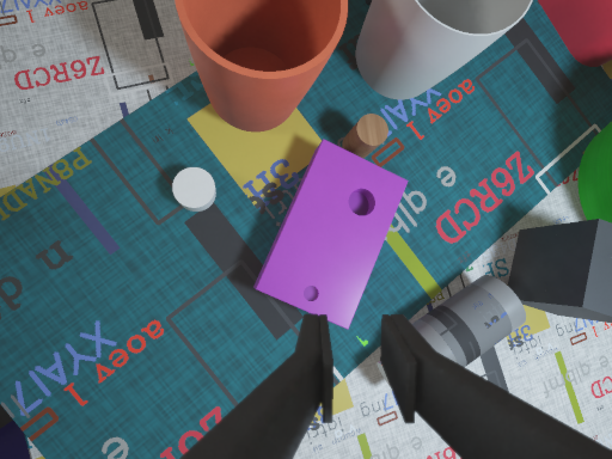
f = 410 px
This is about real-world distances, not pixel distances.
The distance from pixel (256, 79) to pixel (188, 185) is 4.5 in.
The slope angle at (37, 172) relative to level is 6°.
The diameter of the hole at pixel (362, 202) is 0.8 in.
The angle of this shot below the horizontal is 79°.
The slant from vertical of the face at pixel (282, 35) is 6°.
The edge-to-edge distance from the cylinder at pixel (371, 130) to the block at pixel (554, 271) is 6.2 in.
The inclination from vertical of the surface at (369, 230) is 90°.
